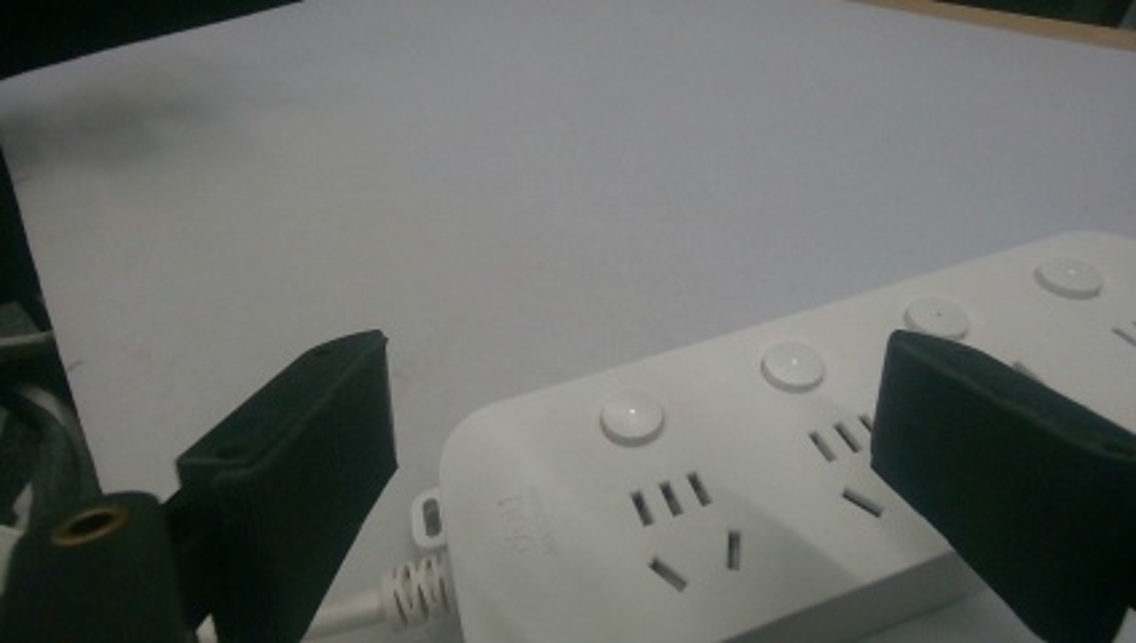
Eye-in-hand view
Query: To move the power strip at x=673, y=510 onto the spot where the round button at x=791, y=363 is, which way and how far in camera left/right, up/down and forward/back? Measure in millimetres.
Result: right by 32 mm, up by 27 mm, forward by 22 mm
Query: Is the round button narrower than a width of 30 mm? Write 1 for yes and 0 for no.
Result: 1
